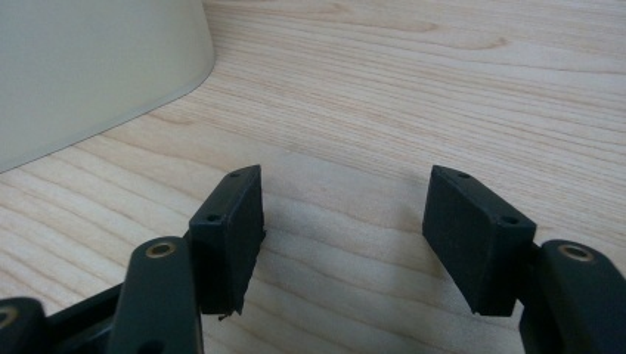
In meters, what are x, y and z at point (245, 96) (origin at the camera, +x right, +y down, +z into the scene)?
(-0.029, -0.035, 0.141)

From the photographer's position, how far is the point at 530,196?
11.4 centimetres

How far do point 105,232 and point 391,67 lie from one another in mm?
135

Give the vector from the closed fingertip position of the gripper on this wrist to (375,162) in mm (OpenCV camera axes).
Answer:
(15, -12, 10)

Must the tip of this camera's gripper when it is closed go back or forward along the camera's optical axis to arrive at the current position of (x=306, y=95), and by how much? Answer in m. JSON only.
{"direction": "forward", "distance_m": 0.028}

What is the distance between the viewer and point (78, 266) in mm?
104

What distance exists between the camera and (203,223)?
64mm

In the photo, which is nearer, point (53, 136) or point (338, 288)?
point (338, 288)

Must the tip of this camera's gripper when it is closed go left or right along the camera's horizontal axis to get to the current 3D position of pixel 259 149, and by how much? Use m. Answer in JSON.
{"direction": "left", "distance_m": 0.030}

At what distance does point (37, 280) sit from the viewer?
102 millimetres

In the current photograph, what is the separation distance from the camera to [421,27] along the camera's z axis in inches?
6.40

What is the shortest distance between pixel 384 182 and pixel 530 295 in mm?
60

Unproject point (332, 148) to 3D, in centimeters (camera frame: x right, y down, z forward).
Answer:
(0.8, -1.1, 12.6)

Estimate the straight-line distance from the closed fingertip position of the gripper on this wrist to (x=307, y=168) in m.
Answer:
0.017

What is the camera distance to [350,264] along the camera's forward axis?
10.3 centimetres

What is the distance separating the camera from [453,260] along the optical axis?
0.079 meters

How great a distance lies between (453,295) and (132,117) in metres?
0.139

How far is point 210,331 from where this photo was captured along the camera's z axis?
0.094 m

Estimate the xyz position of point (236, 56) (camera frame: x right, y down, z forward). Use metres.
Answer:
(-0.036, -0.058, 0.154)

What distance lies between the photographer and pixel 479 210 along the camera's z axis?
0.070 meters

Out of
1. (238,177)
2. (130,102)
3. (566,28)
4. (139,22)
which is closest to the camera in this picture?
(238,177)

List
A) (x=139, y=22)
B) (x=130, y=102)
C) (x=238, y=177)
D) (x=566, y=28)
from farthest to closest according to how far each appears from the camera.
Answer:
(x=566, y=28), (x=130, y=102), (x=139, y=22), (x=238, y=177)

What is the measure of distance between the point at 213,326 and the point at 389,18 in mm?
162

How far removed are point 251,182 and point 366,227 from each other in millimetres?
46

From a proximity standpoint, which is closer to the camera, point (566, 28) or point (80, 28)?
point (80, 28)

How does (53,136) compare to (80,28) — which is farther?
(53,136)

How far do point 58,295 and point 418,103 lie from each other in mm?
147
